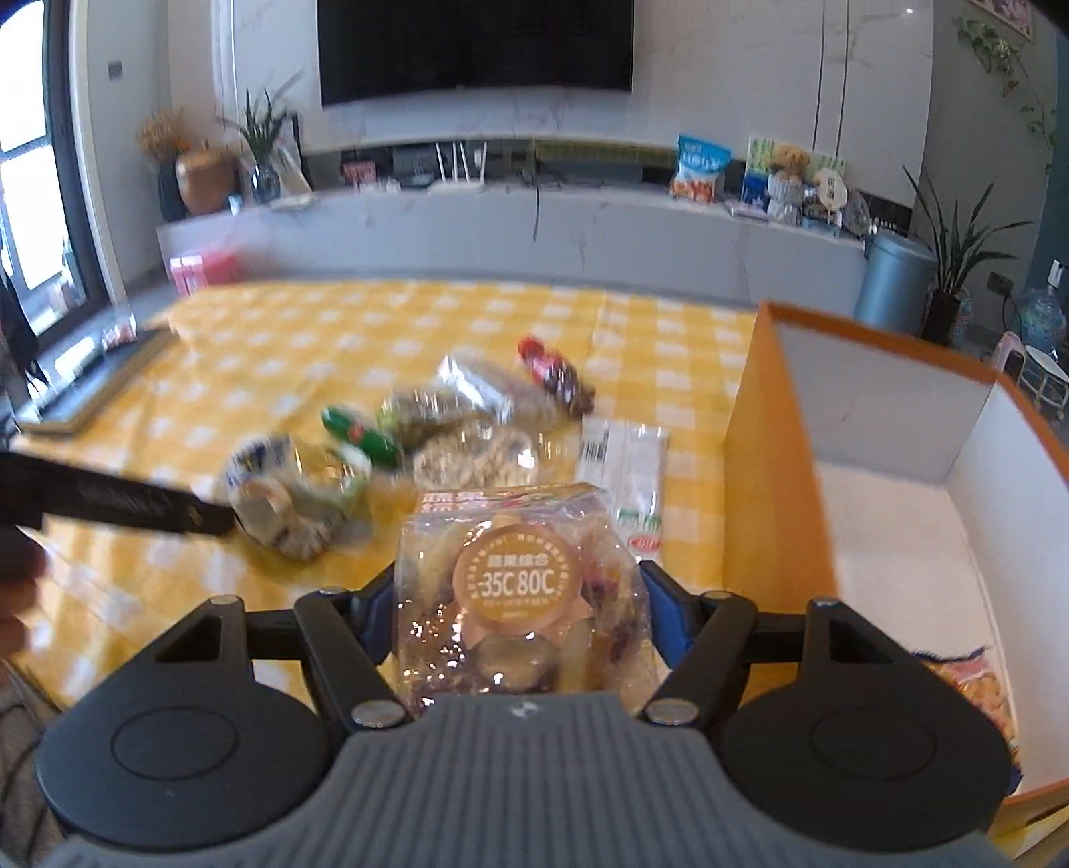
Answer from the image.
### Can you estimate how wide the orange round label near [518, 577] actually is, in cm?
~2.9 cm

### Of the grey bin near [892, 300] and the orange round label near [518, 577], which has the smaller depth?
the orange round label

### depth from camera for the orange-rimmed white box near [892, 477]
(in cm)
~31.4 cm

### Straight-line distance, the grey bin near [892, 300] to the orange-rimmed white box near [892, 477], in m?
~1.343 m

